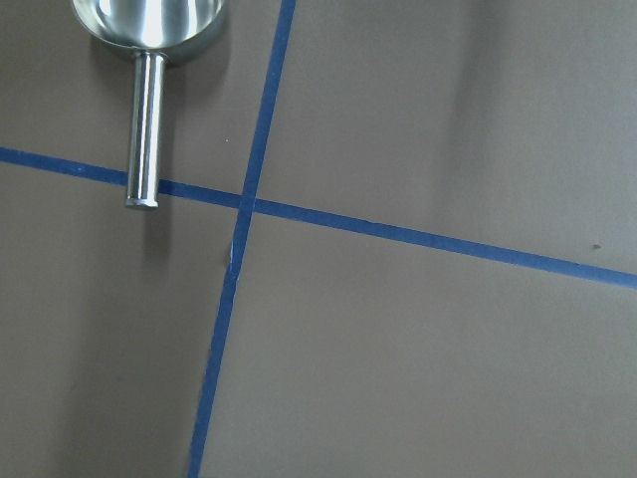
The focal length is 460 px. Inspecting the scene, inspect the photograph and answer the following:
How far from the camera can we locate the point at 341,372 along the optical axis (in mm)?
329

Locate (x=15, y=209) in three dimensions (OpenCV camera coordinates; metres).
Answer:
(-0.211, -0.019, 0.318)

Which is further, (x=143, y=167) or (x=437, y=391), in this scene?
(x=437, y=391)

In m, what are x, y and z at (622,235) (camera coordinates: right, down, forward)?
(0.225, -0.001, 0.341)

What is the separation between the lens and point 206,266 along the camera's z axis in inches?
12.78

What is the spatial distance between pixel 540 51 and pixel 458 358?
234 millimetres

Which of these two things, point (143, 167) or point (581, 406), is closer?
point (143, 167)

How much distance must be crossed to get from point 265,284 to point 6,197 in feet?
0.62

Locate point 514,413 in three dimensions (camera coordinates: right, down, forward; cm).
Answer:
(14.2, 12.9, 33.5)

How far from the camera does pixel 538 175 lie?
0.34m

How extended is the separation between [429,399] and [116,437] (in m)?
0.22

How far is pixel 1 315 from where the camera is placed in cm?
31.7

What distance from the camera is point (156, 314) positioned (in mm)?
322

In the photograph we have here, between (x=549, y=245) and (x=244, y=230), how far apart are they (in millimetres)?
223

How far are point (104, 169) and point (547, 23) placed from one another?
0.34 metres

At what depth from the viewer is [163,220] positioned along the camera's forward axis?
12.73 inches

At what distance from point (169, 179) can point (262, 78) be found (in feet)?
0.32

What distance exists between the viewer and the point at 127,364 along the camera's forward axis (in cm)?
32.1

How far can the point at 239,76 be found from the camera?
1.070ft

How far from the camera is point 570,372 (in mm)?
338

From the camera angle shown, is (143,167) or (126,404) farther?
(126,404)
